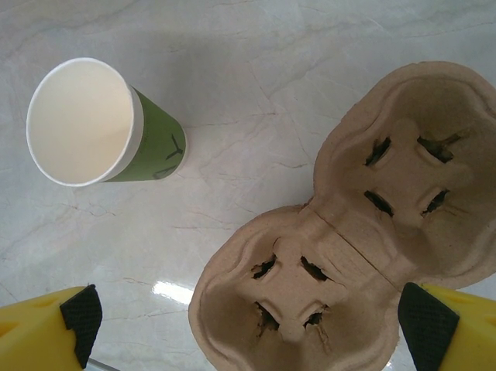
Q: How much distance separates the camera from the single lidless green cup at pixel (151,143)? Round it. Spell it out.
A: twenty-two centimetres
Q: What is the depth gap between the gripper fingertips and the brown pulp cup carrier at pixel (333,232), along the approach direction only? Round it. Spell it out.
A: seven centimetres
Q: How far do I need to slide sideways to line up with the brown pulp cup carrier at pixel (333,232)? Round it. Spell it out.
A: right by five centimetres
Q: Quick one: lateral offset from the jaws to the single lidless green cup at pixel (151,143)? Round it. Spell it out.
A: left by seven centimetres
